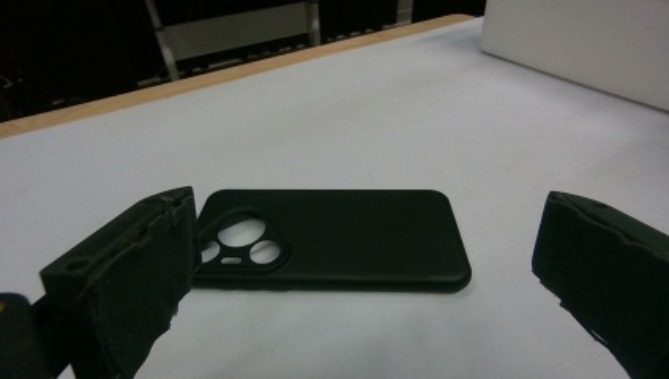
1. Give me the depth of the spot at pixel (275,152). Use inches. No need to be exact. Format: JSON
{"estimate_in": 12}
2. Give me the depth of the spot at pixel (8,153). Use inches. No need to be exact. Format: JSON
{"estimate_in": 12}
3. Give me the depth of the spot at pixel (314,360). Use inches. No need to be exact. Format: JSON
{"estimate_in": 6}
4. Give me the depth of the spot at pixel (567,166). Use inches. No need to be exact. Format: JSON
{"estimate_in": 10}
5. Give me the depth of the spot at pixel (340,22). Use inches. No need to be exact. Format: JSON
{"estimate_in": 94}
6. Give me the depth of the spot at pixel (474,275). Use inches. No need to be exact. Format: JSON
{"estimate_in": 8}
